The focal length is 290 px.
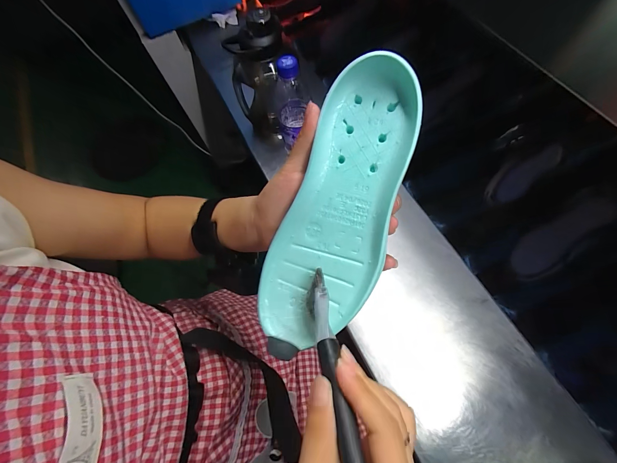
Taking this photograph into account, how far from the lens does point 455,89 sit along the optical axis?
667 millimetres

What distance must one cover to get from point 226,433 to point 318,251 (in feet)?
0.814

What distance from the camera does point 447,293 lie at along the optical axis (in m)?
0.482

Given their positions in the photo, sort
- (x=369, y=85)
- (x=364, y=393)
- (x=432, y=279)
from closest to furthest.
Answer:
(x=364, y=393)
(x=369, y=85)
(x=432, y=279)

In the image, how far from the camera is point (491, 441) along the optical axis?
40.0 cm

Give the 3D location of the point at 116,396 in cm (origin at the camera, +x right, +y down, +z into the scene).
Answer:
(-14.7, 12.6, 21.8)

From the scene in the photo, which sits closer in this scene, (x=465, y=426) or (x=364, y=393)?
(x=364, y=393)

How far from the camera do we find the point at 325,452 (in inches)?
6.08

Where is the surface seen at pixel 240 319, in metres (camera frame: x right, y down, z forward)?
(-0.105, 0.135, 0.438)

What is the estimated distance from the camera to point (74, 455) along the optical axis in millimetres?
170

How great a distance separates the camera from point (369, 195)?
0.216 m

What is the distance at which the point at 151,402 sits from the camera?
24.4cm

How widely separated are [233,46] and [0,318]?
490 millimetres

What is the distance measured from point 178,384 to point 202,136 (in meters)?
1.243

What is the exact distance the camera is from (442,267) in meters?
0.495

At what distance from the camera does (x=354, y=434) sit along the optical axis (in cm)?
15.7

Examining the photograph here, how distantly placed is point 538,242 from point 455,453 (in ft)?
1.241

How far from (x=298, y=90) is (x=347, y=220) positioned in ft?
1.173

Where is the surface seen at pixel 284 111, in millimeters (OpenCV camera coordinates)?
(-44, -221, 528)

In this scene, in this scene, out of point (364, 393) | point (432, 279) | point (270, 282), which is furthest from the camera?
point (432, 279)

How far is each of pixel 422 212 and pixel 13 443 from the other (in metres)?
0.553

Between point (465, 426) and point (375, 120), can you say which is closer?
point (375, 120)
